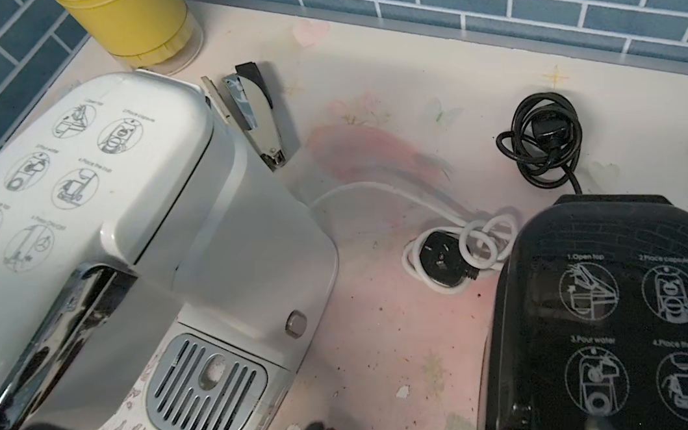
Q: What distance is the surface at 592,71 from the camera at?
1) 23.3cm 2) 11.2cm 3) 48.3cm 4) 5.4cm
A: 3)
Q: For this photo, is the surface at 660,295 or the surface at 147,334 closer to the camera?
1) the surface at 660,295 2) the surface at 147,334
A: 1)
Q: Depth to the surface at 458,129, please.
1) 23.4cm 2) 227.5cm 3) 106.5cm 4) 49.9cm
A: 4)
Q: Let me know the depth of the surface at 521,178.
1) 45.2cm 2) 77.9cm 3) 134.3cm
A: 1)
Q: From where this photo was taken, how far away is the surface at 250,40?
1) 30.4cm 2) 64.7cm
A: 2)
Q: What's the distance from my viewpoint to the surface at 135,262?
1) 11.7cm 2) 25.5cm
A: 2)
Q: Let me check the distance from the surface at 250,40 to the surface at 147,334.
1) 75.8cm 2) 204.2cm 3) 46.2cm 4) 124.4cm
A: 3)
